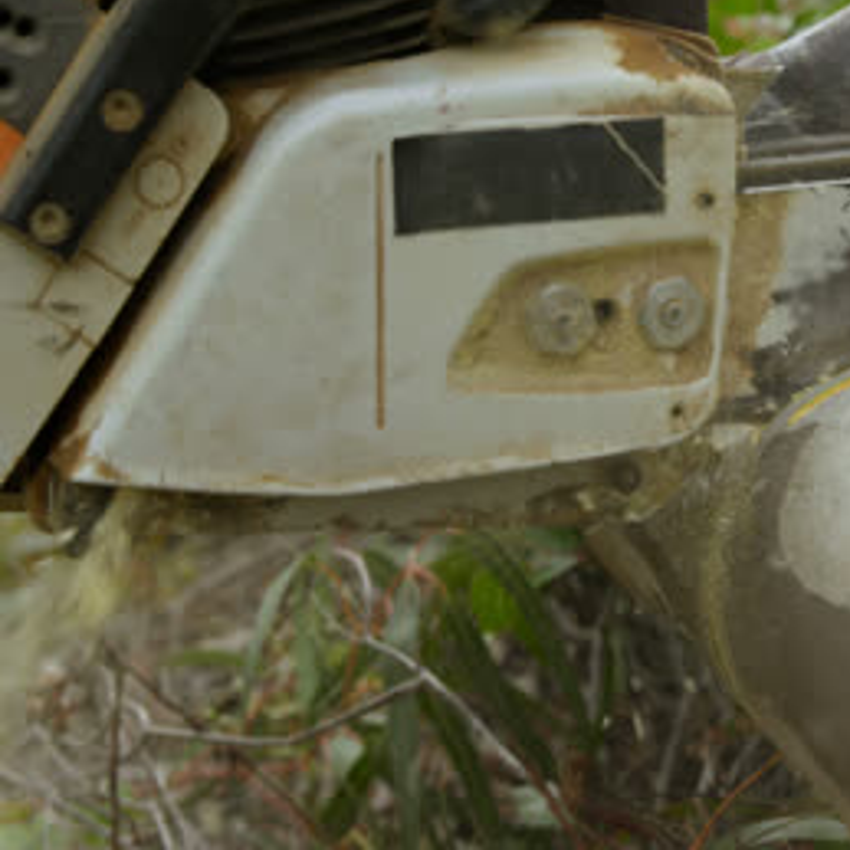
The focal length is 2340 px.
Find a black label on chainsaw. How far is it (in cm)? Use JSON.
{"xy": [530, 175], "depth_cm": 66.8}
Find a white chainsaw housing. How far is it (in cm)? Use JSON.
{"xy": [428, 274], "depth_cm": 66.3}
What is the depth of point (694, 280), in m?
0.694
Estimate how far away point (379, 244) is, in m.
0.657
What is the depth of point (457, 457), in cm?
68.0
